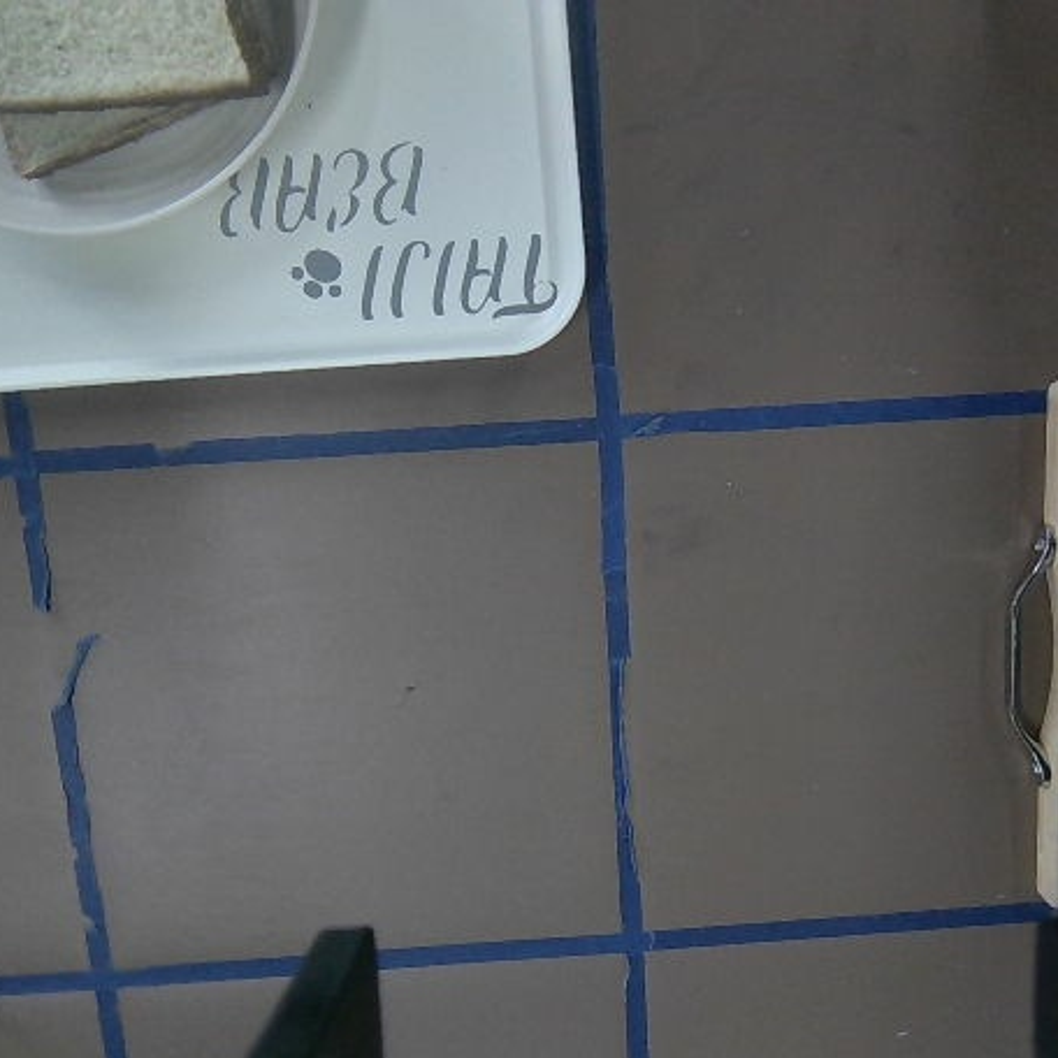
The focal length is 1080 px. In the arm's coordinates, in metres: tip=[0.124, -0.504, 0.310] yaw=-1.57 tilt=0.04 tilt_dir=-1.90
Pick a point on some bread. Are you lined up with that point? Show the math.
Bread: pixel (93, 45)
Where the gripper would land: (619, 600)
Error right in the image ~ -0.188 m
Error up in the image ~ 0.219 m
Image right, in the arm's axes = (cos(yaw), sin(yaw)) = (cos(-1.57), sin(-1.57)) = (0.001, -1.000)
Image up, in the arm's axes = (-sin(yaw), cos(yaw)) = (1.000, 0.001)
Move = error right * image right + error up * image up = -0.188 * (0.001, -1.000) + 0.219 * (1.000, 0.001) = (0.219, 0.188) m
Target = tip + move = (0.124, -0.504) + (0.219, 0.188) = (0.343, -0.316) m
Distance to move = sqrt(0.219**2 + 0.188**2) = 0.289 m
Lined up (within 0.02 m)? 0.289 >= 0.02, so no
